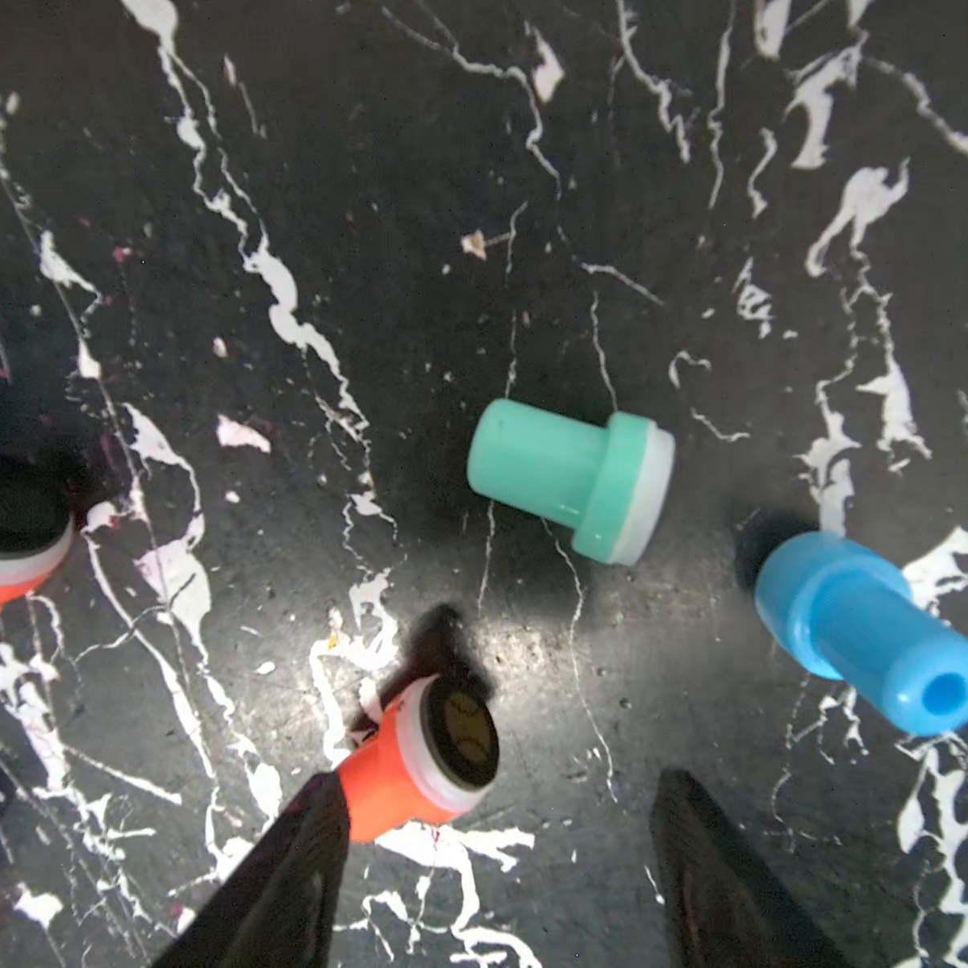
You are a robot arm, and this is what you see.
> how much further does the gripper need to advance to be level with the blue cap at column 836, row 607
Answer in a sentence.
To be level with the blue cap at column 836, row 607, the gripper must still advance 2.1 centimeters.
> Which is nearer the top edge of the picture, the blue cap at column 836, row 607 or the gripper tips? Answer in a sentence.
The blue cap at column 836, row 607 is nearer the top of the picture than the gripper tips.
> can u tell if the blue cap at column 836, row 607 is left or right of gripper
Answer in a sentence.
The blue cap at column 836, row 607 lies to the gripper's right.
